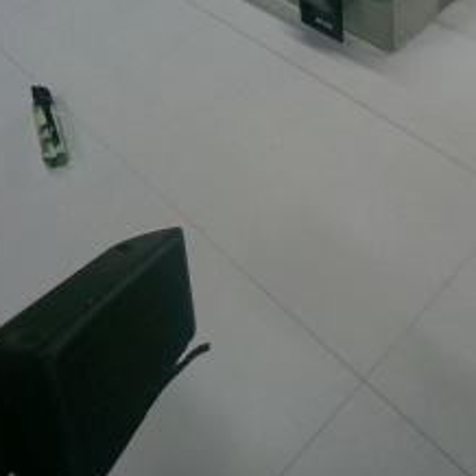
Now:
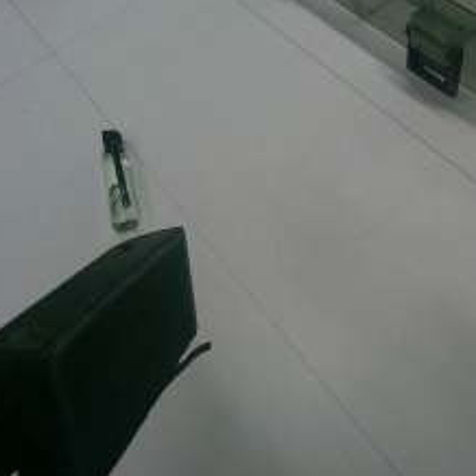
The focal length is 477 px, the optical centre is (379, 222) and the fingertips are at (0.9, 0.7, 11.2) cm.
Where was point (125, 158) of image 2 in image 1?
[54, 110]
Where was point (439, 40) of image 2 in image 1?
out of view
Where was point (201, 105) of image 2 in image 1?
[125, 65]
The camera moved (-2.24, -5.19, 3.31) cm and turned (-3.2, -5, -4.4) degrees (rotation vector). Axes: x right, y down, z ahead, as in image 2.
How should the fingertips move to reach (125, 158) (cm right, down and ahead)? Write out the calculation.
Match in image 1: (54, 110)
Lens distortion: small
Corrected for the turn = (54, 110) rotated by (3.2, 5, 4.4) degrees = (117, 66)
Parallax in y = 66 - 158 = -92 px
Pixels from centre = 66 - 222 = -156 px
Depth = (focal length * move down - pixels from centre * move ahead) / parallax = (477 * (-5.19) - (-156) * 3.31) / (-92) = (-2475.63 - (-516.36)) / (-92) = -1959.27 / (-92) = 21.3 cm
Right of the camera = (x - centre x) * depth / focal length = (125 - 379) * 21.3 / 477 = -11.3 cm
Down from the camera = (y - centre y) * depth / focal length = (158 - 222) * 21.3 / 477 = -2.9 cm
Offset = (right, down, depth) - fingertips = (-11.3, -2.9, 21.3) - (0.9, 0.7, 11.2) = (-12.2, -3.6, 10.1) cm
Between the fingers? no
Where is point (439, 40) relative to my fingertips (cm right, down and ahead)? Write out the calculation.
Match in image 1: out of view, so can't triangulate
Depth by eye: about 18.2 cm
Right of the camera = (x - centre x) * depth / focal length = (439 - 379) * 18.2 / 477 = 2.3 cm
Down from the camera = (y - centre y) * depth / focal length = (40 - 222) * 18.2 / 477 = -6.9 cm
Offset = (right, down, depth) - fingertips = (2.3, -6.9, 18.2) - (0.9, 0.7, 11.2) = (1.4, -7.6, 7.0) cm
Between the fingers? no
